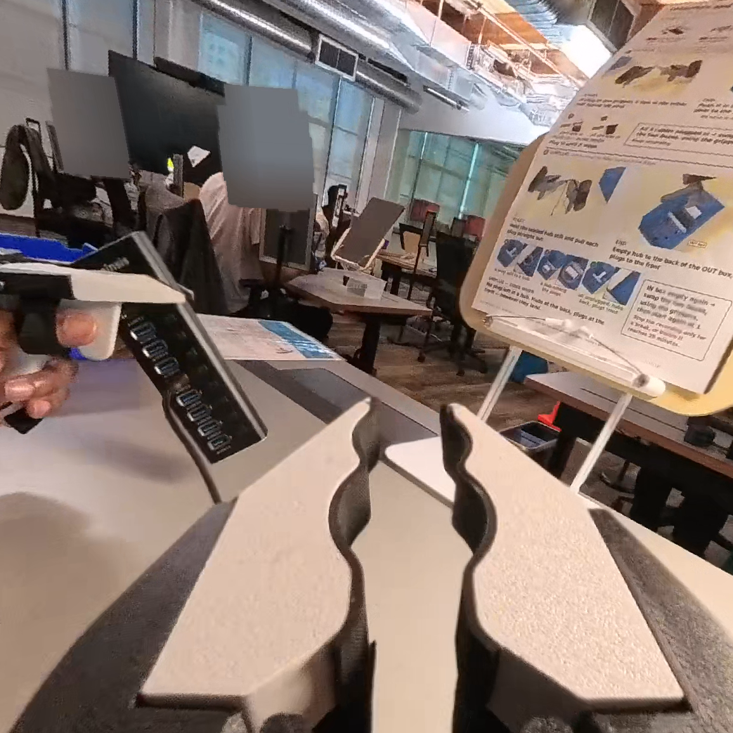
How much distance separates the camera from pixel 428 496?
0.493 meters

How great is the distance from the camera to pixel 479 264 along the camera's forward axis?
0.639 metres

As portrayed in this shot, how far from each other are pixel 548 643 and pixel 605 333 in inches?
19.25

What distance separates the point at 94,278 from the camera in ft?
1.164

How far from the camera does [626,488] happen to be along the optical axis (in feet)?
9.045

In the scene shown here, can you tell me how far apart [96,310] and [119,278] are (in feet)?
0.093

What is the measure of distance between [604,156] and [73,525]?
0.582 m

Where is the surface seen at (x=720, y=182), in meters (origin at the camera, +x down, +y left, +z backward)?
(-0.157, -0.314, -0.455)

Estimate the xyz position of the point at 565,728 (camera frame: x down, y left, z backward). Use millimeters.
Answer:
(43, -24, -52)

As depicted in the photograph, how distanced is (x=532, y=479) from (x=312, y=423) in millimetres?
528

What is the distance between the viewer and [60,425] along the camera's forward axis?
49.9cm

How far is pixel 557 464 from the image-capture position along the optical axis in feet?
6.820

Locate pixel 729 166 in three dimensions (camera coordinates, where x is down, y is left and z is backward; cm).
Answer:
(-17.0, -32.2, -45.5)

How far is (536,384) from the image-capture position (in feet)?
5.851

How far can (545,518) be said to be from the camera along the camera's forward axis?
0.289ft

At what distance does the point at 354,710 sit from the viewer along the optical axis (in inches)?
9.81
